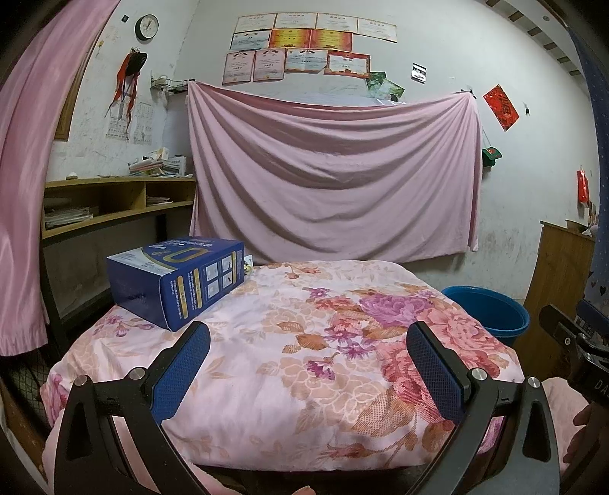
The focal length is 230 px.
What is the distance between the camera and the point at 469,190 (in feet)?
3.904

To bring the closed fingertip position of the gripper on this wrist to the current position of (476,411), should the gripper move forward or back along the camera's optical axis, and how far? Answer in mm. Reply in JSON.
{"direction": "back", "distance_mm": 87}

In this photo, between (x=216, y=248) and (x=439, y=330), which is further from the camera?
(x=216, y=248)

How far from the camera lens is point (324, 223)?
130.3cm

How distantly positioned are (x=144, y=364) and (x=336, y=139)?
131.2 centimetres

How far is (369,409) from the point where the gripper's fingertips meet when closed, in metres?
0.102

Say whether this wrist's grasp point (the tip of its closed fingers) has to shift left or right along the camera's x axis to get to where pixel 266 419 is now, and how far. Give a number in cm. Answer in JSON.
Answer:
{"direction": "left", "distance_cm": 3.0}

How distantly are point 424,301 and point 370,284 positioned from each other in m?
0.138

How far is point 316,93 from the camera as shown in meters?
1.159

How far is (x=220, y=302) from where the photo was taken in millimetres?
320

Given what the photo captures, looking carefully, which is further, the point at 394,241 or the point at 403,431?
the point at 394,241

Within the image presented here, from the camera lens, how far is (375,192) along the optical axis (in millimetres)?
1265

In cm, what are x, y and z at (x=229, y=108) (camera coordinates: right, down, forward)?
(-45.9, -87.8, 113.4)

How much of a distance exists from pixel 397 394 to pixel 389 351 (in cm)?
7.0

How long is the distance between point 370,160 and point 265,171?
600 millimetres

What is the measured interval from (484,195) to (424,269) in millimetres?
721

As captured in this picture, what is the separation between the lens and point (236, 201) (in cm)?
124.5

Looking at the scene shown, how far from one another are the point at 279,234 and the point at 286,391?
3.814ft

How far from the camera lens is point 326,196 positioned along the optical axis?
1.282m

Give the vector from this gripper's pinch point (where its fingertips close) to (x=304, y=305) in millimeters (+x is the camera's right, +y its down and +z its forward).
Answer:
(-2, 36, 201)

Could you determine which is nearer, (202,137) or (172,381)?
(172,381)

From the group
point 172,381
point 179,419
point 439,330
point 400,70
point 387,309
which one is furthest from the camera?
point 400,70

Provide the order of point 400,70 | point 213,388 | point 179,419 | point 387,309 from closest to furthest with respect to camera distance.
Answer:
point 179,419 → point 213,388 → point 387,309 → point 400,70

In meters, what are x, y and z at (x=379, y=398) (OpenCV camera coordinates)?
(0.060, 0.116, 0.159)

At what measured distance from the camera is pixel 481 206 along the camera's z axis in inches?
50.51

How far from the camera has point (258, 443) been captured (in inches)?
5.30

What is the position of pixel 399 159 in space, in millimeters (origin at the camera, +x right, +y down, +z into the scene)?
(541, -566, 1205)
